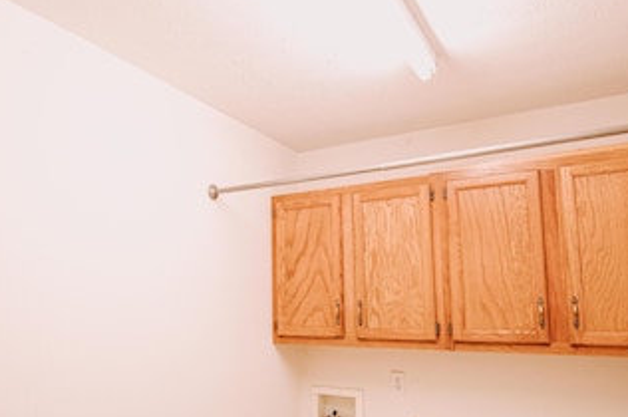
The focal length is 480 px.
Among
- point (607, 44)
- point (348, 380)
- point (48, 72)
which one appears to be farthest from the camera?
point (348, 380)

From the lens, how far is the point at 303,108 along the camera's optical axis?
2.49 metres

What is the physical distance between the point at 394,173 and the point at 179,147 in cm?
127

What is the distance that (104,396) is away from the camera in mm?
1577

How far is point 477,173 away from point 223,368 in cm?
147

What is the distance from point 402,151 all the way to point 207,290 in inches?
56.0

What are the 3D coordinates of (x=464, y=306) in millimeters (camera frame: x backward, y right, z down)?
(-2200, 639, 453)

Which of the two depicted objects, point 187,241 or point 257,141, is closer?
point 187,241

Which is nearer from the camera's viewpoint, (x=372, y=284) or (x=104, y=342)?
(x=104, y=342)

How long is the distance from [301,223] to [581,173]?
1.25 m

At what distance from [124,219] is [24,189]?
1.39ft

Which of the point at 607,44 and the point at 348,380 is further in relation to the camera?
the point at 348,380

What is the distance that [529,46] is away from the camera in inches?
79.5

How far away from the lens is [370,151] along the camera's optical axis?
3.00 metres

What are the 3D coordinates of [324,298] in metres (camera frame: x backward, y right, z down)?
(-2.46, 0.03, 0.48)

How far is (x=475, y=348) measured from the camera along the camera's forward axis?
7.12ft

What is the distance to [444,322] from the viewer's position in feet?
7.26

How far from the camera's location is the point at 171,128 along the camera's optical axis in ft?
6.96

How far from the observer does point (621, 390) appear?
2.30m

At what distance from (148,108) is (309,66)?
0.70 m

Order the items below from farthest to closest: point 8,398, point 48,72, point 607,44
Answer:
point 607,44 > point 48,72 > point 8,398

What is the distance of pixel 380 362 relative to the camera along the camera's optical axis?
2691 millimetres

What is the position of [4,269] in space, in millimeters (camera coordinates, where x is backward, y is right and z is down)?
(-1327, -960, 188)
